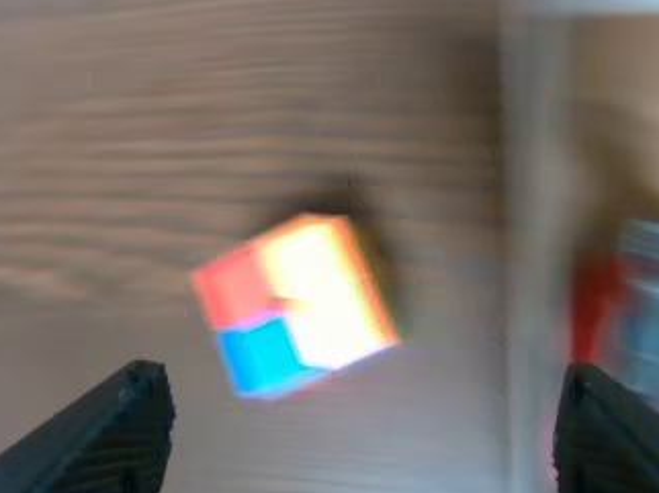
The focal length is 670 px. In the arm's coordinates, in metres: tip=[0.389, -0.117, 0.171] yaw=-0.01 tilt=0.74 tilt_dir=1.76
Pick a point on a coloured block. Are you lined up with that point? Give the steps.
Coloured block: pixel (269, 373)
Spot straight below the gripper: (427, 362)
Offset right in the picture ≈ -0.050 m
Offset up in the picture ≈ -0.003 m
Picture right, in the arm's axes = (cos(yaw), sin(yaw)) = (cos(-0.01), sin(-0.01)) = (1.000, -0.010)
Picture up, in the arm's axes = (-sin(yaw), cos(yaw)) = (0.010, 1.000)
Move = offset right · picture right + offset up · picture up = -0.050 · (1.000, -0.010) + (-0.003) · (0.010, 1.000) = (-0.050, -0.003) m
New position = tip + move = (0.389, -0.117) + (-0.050, -0.003) = (0.339, -0.120) m
Distance to move = √((-0.050)² + (-0.003)²) = 0.050 m
Lined up (within 0.02 m)? 0.050 ≥ 0.02, so no
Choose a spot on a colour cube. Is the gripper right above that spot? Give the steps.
Colour cube: pixel (295, 311)
Spot straight below the gripper: (427, 362)
Offset right in the picture ≈ -0.041 m
Offset up in the picture ≈ 0.018 m
Picture right, in the arm's axes = (cos(yaw), sin(yaw)) = (cos(-0.01), sin(-0.01)) = (1.000, -0.010)
Picture up, in the arm's axes = (-sin(yaw), cos(yaw)) = (0.010, 1.000)
Move = offset right · picture right + offset up · picture up = -0.041 · (1.000, -0.010) + 0.018 · (0.010, 1.000) = (-0.041, 0.018) m
New position = tip + move = (0.389, -0.117) + (-0.041, 0.018) = (0.348, -0.099) m
Distance to move = √((-0.041)² + 0.018²) = 0.045 m
Lined up (within 0.02 m)? 0.045 ≥ 0.02, so no
